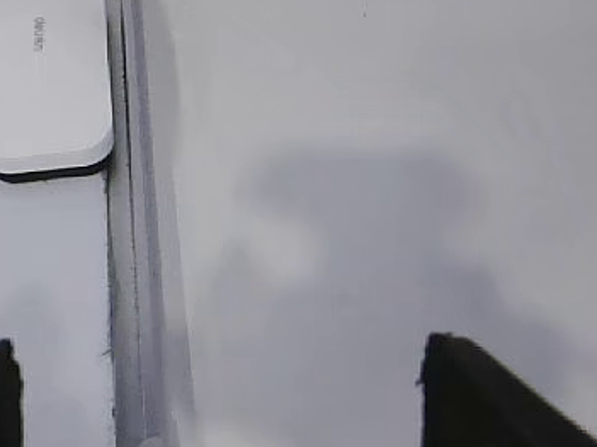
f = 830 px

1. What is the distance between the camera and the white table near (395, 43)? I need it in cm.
45.6 cm
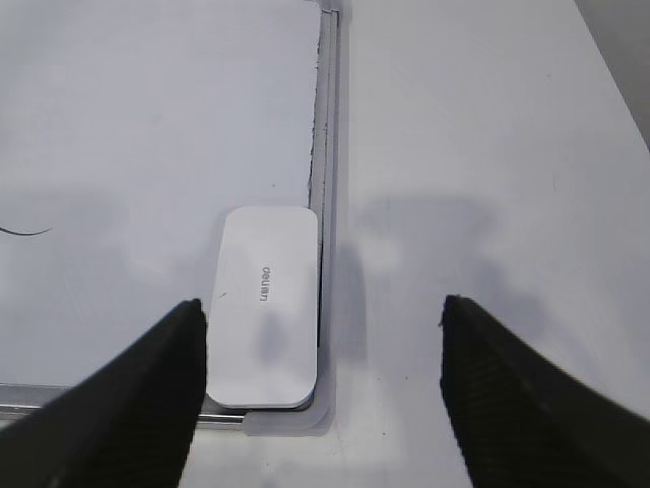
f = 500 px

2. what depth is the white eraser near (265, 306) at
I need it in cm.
28.7 cm
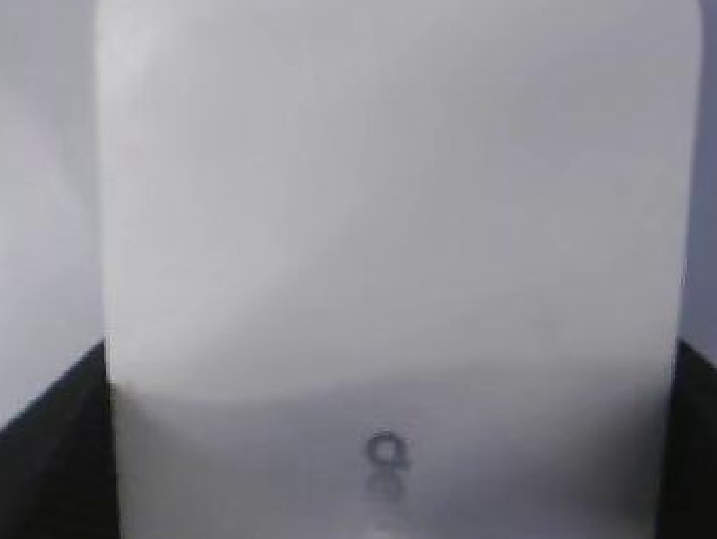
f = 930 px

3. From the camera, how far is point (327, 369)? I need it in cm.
10.1 cm
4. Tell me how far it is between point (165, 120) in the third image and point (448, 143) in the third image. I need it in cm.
2.9 cm
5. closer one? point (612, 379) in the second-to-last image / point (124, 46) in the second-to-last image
Point (612, 379) in the second-to-last image
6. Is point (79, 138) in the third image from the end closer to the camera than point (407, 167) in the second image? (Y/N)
Y
